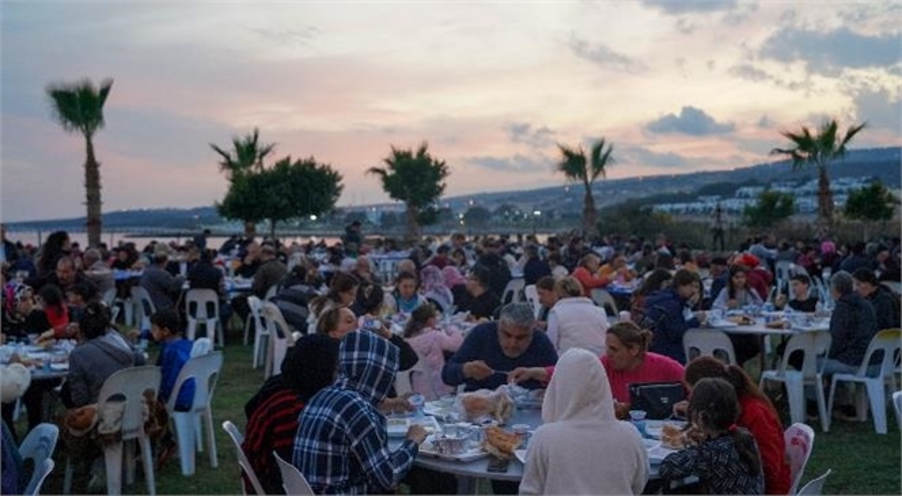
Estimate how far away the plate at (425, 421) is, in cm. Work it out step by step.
Edge pixels: (386, 428), (439, 424)
Actual size ~ 26.5 cm
Size in the image = sqrt((439 - 386)**2 + (428 - 424)**2) = 53 px
Focal length ~ 940 px
Distance from the camera = focal length * actual size / size in the image = 940 * 26.5 / 53 = 470.0 cm
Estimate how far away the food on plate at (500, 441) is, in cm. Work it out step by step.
Edge pixels: (483, 440), (522, 440)
Actual size ~ 17.2 cm
Size in the image = 522 - 483 = 39 px
Distance from the camera = focal length * actual size / size in the image = 940 * 17.2 / 39 = 414.6 cm
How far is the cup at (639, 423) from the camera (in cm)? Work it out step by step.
Edge pixels: (639, 410), (642, 437)
Actual size ~ 13.5 cm
Size in the image = sqrt((642 - 639)**2 + (437 - 410)**2) = 27 px
Distance from the camera = focal length * actual size / size in the image = 940 * 13.5 / 27 = 470.0 cm
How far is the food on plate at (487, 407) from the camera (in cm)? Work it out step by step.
Edge pixels: (461, 405), (513, 405)
Actual size ~ 26.8 cm
Size in the image = 513 - 461 = 52 px
Distance from the camera = focal length * actual size / size in the image = 940 * 26.8 / 52 = 484.5 cm
